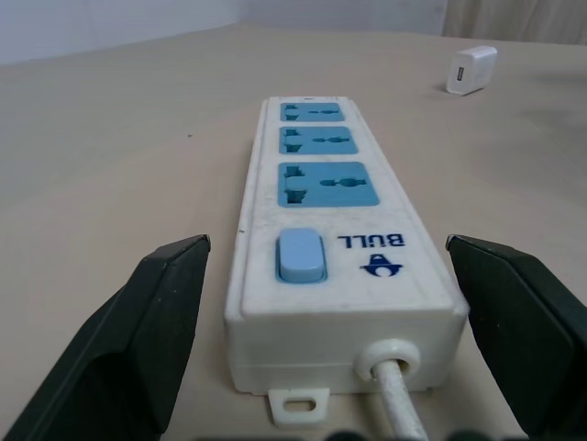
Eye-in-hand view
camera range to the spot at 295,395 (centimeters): 9.6
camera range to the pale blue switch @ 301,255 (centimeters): 8.8
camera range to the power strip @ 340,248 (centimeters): 9.7
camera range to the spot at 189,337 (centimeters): 8.8
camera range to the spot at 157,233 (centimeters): 16.7
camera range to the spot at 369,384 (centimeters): 9.6
